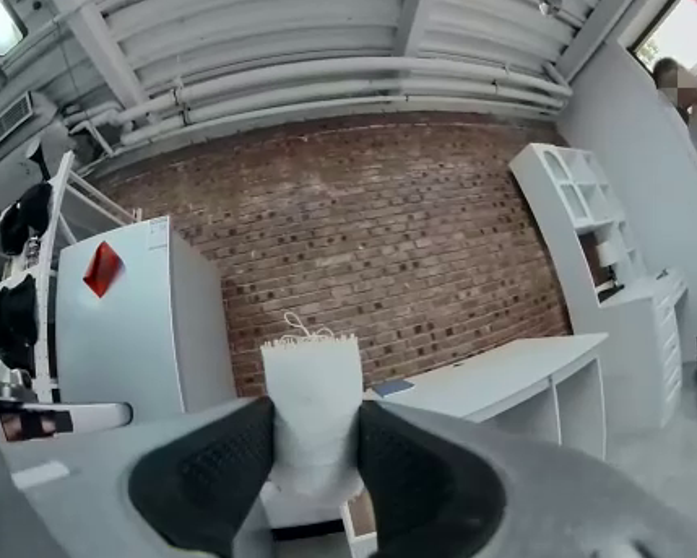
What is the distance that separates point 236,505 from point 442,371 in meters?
1.291

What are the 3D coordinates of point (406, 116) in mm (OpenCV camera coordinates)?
(477, -1254, 1704)

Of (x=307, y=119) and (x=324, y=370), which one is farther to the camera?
(x=307, y=119)

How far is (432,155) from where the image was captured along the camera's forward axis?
1.627m

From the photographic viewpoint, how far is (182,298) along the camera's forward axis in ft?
2.287

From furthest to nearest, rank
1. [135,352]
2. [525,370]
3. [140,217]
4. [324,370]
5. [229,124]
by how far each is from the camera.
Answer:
[229,124] > [140,217] > [525,370] > [135,352] > [324,370]

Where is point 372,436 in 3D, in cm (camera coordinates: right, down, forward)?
(1.1, 6.1, 8.7)

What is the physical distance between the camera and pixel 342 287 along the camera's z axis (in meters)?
1.322

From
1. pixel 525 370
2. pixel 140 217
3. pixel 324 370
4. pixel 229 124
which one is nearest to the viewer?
pixel 324 370

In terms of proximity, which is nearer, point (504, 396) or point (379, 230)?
point (504, 396)

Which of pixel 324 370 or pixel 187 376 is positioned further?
pixel 187 376

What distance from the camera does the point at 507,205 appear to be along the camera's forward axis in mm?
1610

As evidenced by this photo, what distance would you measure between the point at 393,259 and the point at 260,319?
0.809m

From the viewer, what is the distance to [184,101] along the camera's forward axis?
1.081m

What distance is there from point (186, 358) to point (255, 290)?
2.148 ft

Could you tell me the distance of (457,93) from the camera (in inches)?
64.34

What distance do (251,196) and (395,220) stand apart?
89.5cm

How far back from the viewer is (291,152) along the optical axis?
149.8 centimetres

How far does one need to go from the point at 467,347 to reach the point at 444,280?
403mm

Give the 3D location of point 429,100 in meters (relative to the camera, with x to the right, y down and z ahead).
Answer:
(0.637, -1.331, 1.589)

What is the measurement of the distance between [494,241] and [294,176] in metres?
1.361

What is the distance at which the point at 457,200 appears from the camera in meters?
1.556

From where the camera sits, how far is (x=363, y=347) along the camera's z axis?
4.135ft
